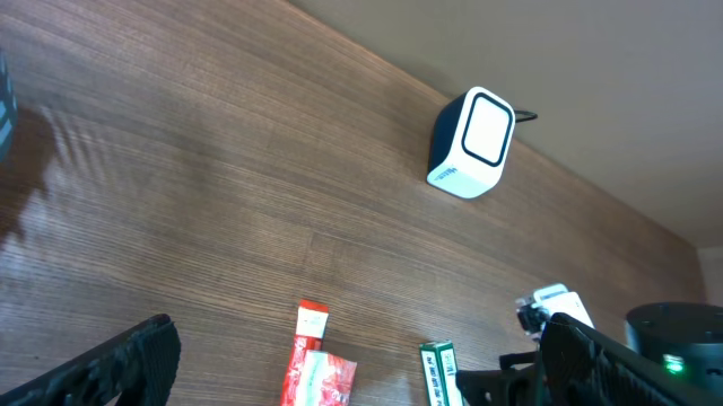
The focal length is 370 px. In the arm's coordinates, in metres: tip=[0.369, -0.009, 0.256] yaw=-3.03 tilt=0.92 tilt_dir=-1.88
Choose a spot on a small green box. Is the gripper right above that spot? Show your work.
Small green box: pixel (435, 351)
Spot straight below the gripper: (211, 335)
Gap right in the image ≈ 0.234 m
Gap up in the image ≈ -0.013 m
Image right, in the arm's axes = (cos(yaw), sin(yaw)) = (cos(-3.03), sin(-3.03)) = (-0.994, -0.111)
Image up, in the arm's axes = (-sin(yaw), cos(yaw)) = (0.111, -0.994)
Move = gap right × image right + gap up × image up = 0.234 × (-0.994, -0.111) + (-0.013) × (0.111, -0.994) = (-0.234, -0.013) m
Goal = tip + move = (0.369, -0.009) + (-0.234, -0.013) = (0.135, -0.022) m
Distance to move = √((-0.234)² + (-0.013)²) = 0.234 m
Lined up (within 0.02 m)? 0.234 ≥ 0.02, so no
